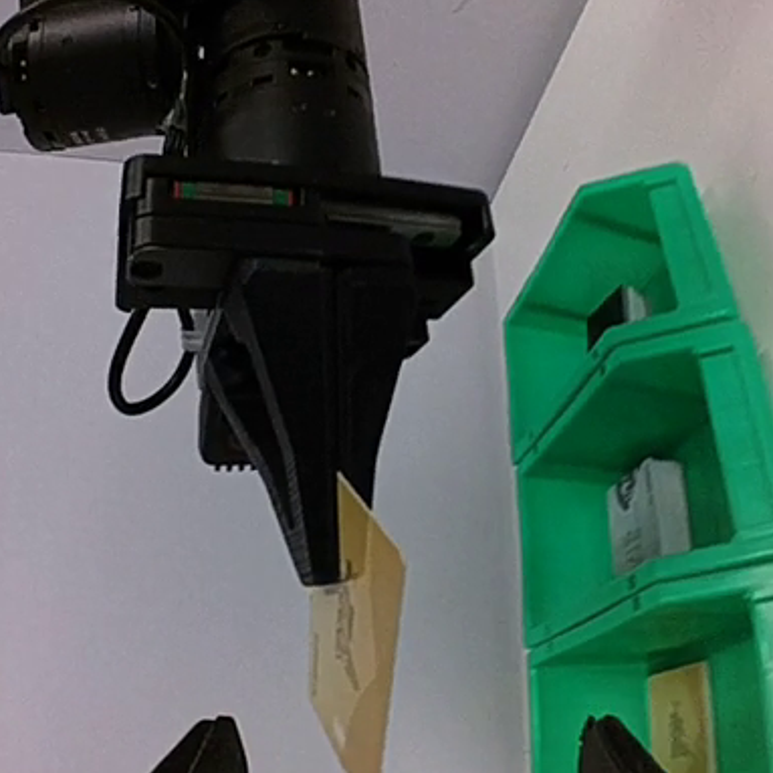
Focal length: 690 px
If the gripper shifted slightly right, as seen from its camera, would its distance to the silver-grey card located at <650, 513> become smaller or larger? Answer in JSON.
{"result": "smaller"}
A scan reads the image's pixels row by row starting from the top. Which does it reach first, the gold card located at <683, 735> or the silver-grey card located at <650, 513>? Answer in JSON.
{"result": "the silver-grey card"}
